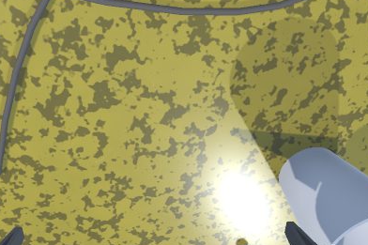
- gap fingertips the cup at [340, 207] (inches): 6.2
